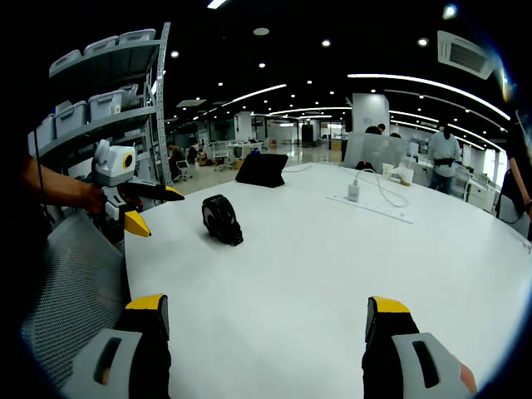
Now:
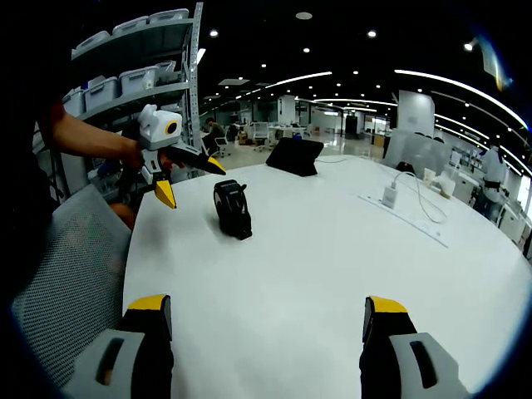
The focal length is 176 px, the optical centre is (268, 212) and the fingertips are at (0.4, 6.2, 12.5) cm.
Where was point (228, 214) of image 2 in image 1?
[219, 225]
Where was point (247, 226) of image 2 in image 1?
[238, 233]
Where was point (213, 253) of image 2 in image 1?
[208, 262]
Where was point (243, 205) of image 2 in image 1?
[232, 215]
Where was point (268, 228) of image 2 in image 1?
[254, 236]
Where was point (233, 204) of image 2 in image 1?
[225, 215]
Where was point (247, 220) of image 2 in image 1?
[237, 228]
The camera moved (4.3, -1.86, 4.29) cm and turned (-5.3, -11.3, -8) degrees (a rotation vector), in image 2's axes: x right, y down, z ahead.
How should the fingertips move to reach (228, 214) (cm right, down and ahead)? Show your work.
Match in image 1: (219, 225)
Lens distortion: small
With the camera's turn undone = (219, 225) rotated by (5.3, 11.3, 8) degrees = (255, 204)
Shift in x = 255 - 228 = 27 px
Pixels from centre = 255 - 268 = -13 px
Depth = (focal length * move right - pixels from centre * move ahead) / shift = (176 * 4.3 - (-13) * 4.29) / 27 = (756.8 - (-55.77)) / 27 = 812.57 / 27 = 30.1 cm
Right of the camera: about -7.0 cm
Down from the camera: about 0.3 cm
Offset = (right, down, depth) - fingertips = (-7.0, 0.3, 30.1) - (0.4, 6.2, 12.5) = (-7.4, -5.9, 17.6) cm
Between the fingers? no
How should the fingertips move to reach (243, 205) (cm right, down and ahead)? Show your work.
Match in image 1: (232, 215)
Lens distortion: small
With the camera's turn undone = (232, 215) rotated by (5.3, 11.3, 8) degrees = (268, 196)
Shift in x = 268 - 243 = 25 px
Pixels from centre = 268 - 268 = 0 px
Depth = (focal length * move right - pixels from centre * move ahead) / shift = (176 * 4.3 - 0 * 4.29) / 25 = (756.8 - 0) / 25 = 756.8 / 25 = 30.3 cm
Right of the camera = (x - centre x) * depth / focal length = (243 - 268) * 30.3 / 176 = -4.3 cm
Down from the camera = (y - centre y) * depth / focal length = (205 - 212) * 30.3 / 176 = -1.2 cm
Offset = (right, down, depth) - fingertips = (-4.3, -1.2, 30.3) - (0.4, 6.2, 12.5) = (-4.7, -7.4, 17.8) cm
Between the fingers? no
